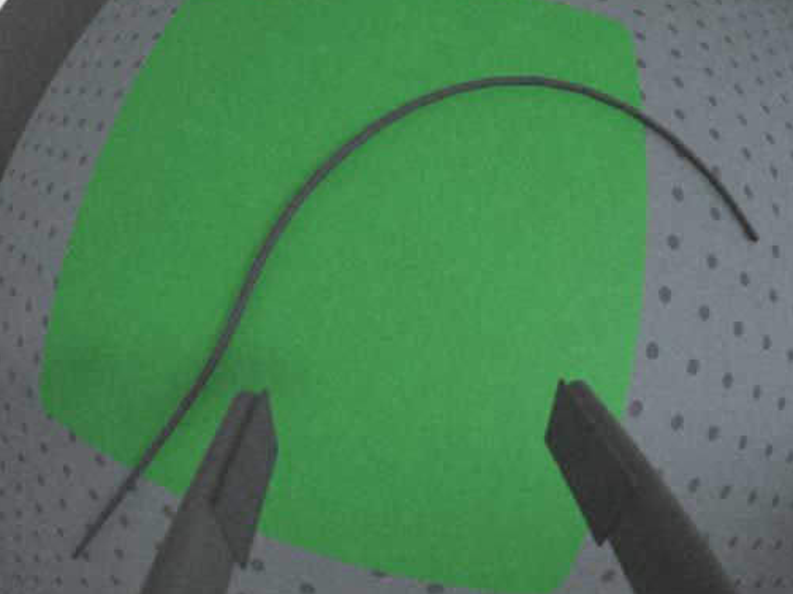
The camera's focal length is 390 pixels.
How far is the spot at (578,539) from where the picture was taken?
It's roughly 14.2 centimetres from the lens.
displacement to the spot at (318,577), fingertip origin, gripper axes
3.6 centimetres to the left, 12.8 centimetres down and 2.7 centimetres forward, gripper frame.
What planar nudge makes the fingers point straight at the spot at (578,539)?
8.9 centimetres to the right and 10.1 centimetres down should do it.
